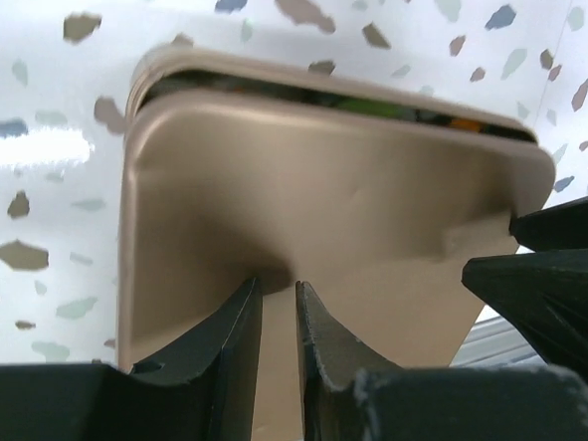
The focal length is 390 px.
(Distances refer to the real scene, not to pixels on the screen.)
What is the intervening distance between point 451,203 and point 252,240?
8.6 centimetres

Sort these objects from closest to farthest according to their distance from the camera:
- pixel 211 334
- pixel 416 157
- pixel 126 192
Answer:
pixel 211 334, pixel 126 192, pixel 416 157

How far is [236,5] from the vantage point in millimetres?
166

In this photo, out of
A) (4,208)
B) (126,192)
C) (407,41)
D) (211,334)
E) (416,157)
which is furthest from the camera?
(407,41)

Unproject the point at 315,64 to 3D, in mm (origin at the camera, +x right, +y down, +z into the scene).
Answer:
(11, -76, 188)

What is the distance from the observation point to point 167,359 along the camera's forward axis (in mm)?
75

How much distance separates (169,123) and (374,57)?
12.8 centimetres

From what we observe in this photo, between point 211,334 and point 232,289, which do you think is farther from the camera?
point 232,289

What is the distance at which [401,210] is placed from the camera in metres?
0.155

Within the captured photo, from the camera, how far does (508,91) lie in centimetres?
23.3

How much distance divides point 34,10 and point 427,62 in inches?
7.08

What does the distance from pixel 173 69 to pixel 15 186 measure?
11.1 centimetres

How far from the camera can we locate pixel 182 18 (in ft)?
0.529

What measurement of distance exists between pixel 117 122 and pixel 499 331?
13.80 inches

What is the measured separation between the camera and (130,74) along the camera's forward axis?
164 millimetres

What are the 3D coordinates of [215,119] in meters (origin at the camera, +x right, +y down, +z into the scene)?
(-0.023, -0.029, 0.113)

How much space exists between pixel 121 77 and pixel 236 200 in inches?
3.30

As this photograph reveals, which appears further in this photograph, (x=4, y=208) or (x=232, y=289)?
(x=4, y=208)

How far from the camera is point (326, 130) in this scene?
0.412 ft

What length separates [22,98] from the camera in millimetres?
155

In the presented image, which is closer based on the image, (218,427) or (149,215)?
(218,427)

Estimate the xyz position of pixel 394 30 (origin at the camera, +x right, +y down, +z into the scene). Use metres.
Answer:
(0.050, -0.095, 0.194)

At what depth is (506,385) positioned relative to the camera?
32mm
